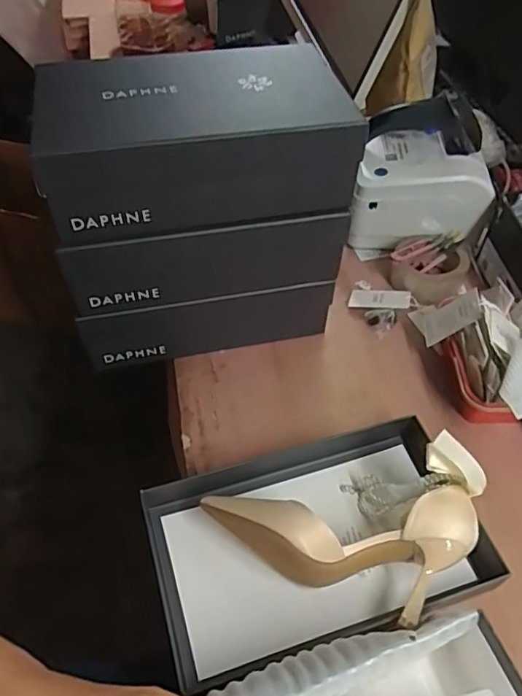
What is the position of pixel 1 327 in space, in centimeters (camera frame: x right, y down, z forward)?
(-67.6, -5.2, 145.6)

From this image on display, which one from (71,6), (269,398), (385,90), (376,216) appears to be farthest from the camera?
(71,6)

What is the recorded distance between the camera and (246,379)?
2.233 ft

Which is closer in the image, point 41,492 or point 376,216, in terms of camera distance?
point 376,216

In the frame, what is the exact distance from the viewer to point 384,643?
41.7 centimetres

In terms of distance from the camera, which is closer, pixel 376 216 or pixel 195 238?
pixel 195 238

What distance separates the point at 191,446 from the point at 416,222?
0.438 meters

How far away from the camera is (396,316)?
73.8cm

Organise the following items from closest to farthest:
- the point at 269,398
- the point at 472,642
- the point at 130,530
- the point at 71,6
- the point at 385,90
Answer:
the point at 472,642
the point at 269,398
the point at 385,90
the point at 130,530
the point at 71,6

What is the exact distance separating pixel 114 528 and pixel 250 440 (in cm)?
75.8

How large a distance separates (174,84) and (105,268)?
190mm

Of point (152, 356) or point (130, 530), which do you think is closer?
point (152, 356)

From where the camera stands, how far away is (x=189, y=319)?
65.1cm

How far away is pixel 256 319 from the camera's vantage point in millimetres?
677

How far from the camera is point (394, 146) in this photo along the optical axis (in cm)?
80.1

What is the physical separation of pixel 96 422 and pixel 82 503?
0.911 feet

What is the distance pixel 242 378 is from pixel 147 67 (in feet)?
1.151

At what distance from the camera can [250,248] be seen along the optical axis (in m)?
0.590

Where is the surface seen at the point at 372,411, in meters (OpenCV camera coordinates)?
(0.132, 0.075, 0.661)

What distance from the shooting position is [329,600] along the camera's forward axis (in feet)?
1.735

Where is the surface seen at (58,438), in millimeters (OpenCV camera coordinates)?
(-533, 239, 1471)

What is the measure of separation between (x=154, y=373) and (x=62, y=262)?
99.1 centimetres

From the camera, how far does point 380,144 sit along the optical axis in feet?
2.595
